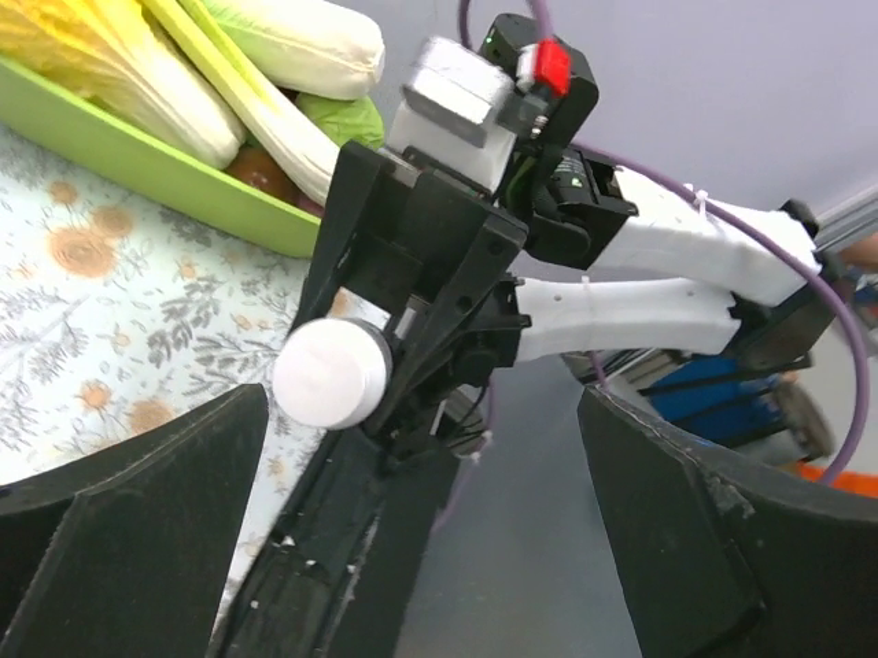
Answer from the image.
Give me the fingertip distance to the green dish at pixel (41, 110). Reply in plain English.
The distance from the fingertips to the green dish is 40 centimetres.

